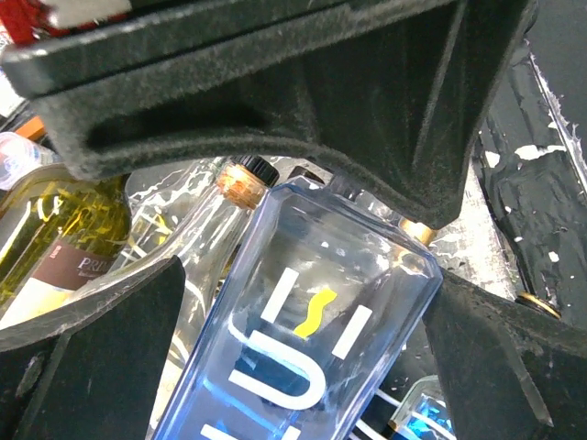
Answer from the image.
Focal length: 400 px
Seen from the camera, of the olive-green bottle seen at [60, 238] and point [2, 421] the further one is the olive-green bottle seen at [60, 238].
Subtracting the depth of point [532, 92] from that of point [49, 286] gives -4.2 in.
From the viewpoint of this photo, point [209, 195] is 8.9 in away.
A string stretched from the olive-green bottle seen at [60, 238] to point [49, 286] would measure 1.1 in.
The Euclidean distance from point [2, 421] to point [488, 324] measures 3.8 in.
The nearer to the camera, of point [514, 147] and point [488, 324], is point [488, 324].
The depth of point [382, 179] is 4.0 in.
